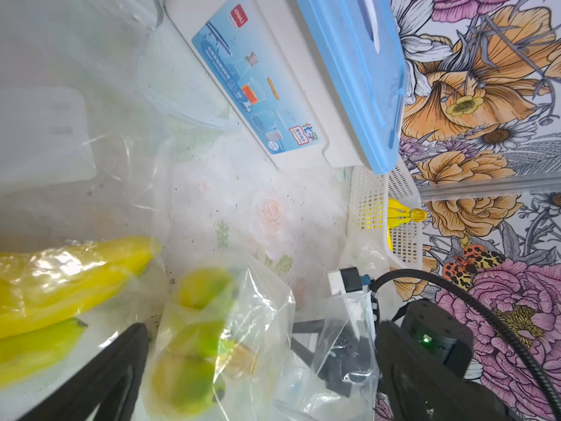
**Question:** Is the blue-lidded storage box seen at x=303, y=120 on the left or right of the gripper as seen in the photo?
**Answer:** right

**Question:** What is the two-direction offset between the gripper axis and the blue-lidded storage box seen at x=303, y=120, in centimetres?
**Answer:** 4.9 cm to the right, then 4.0 cm up

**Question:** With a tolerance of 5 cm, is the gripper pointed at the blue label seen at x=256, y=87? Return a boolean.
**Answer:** false

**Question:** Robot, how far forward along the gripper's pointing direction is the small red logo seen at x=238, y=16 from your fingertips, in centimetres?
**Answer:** 23.6 cm

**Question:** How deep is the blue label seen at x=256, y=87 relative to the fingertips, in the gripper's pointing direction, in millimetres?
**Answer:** 266 mm

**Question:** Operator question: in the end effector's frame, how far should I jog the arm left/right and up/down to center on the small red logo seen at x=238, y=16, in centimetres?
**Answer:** 2.7 cm to the left, then 13.9 cm up

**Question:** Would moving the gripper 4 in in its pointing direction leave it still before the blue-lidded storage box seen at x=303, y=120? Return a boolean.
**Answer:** true

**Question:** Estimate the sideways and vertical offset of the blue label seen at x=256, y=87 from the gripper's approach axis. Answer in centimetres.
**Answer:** 1.1 cm to the left, then 7.6 cm up

